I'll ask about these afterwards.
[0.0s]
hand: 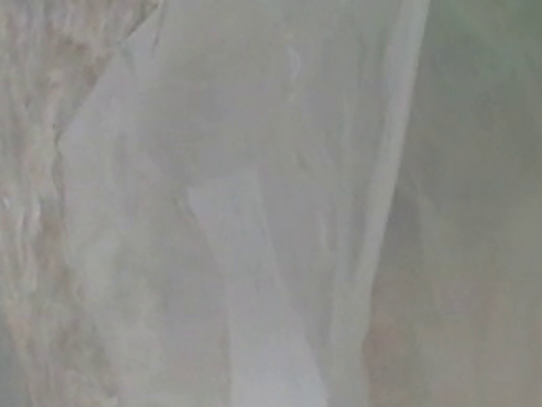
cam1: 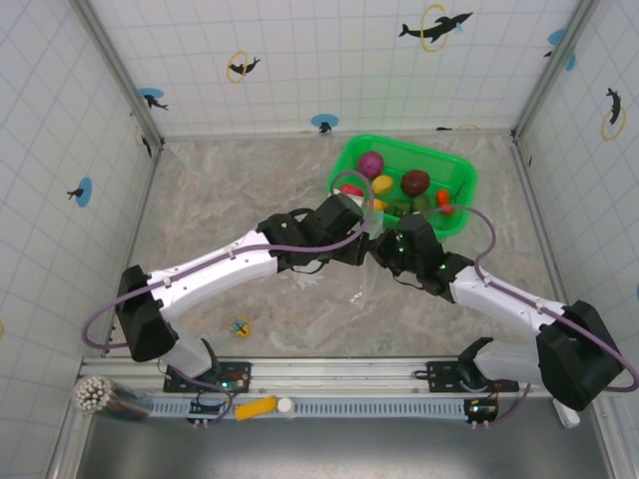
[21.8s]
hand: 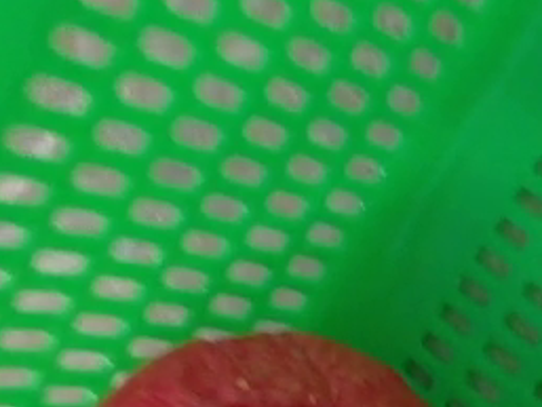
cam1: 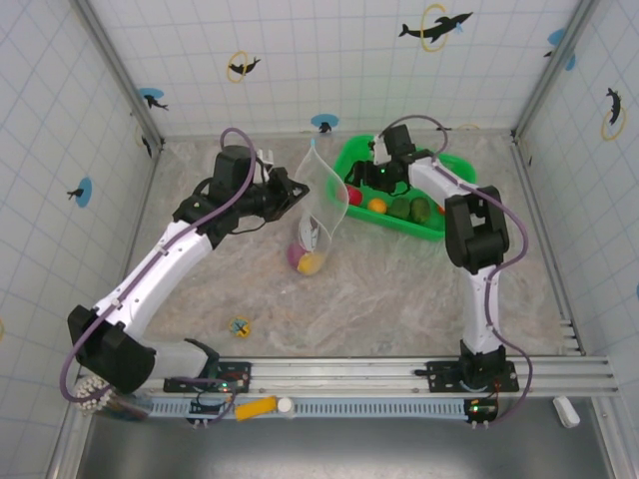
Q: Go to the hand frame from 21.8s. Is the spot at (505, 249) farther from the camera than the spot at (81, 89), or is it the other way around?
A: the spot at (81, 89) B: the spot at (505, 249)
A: B: the spot at (505, 249)
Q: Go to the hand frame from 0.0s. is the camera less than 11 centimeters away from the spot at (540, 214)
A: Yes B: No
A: B: No
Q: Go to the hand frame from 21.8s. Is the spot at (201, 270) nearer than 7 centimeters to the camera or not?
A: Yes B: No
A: B: No
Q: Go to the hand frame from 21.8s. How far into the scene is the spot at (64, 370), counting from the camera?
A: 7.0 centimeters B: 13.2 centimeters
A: B: 13.2 centimeters
